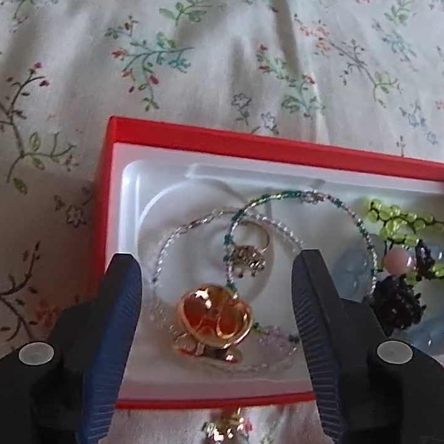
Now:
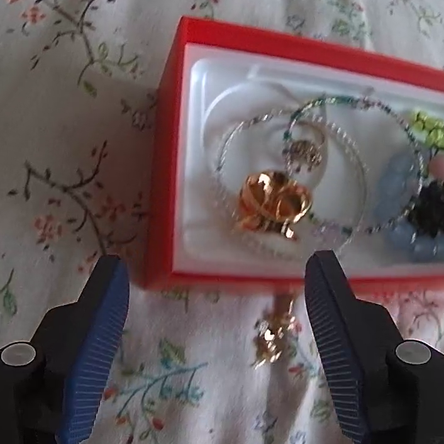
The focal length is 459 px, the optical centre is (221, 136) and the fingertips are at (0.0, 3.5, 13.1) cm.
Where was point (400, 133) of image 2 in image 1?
[352, 228]
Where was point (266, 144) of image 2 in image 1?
[207, 249]
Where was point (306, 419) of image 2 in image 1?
out of view
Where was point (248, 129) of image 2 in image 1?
[186, 233]
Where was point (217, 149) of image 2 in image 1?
[153, 257]
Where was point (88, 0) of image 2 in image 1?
[19, 85]
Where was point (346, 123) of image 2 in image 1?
[293, 220]
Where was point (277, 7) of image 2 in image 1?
[222, 85]
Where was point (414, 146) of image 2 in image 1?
[367, 241]
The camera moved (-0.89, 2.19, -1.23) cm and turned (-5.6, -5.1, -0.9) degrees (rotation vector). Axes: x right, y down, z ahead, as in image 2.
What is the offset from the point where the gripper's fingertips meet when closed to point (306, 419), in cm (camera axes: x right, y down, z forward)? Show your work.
Match in image 1: out of view, so can't triangulate
Depth by eye ~ 16.2 cm
Right of the camera ~ 3.6 cm
Down from the camera ~ 11.7 cm
From the fingertips = (right, down, depth) - fingertips = (3.6, 11.7, 16.2) - (0.0, 3.5, 13.1) = (3.6, 8.2, 3.1) cm
Between the fingers? no
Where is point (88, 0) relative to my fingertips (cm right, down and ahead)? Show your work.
Match in image 1: (19, 85)
Lens distortion: too large to triangulate
Depth by eye ~ 21.0 cm
Right of the camera ~ -6.5 cm
Down from the camera ~ -6.6 cm
From the fingertips = (right, down, depth) - fingertips = (-6.5, -6.6, 21.0) - (0.0, 3.5, 13.1) = (-6.5, -10.1, 7.9) cm
Between the fingers? no
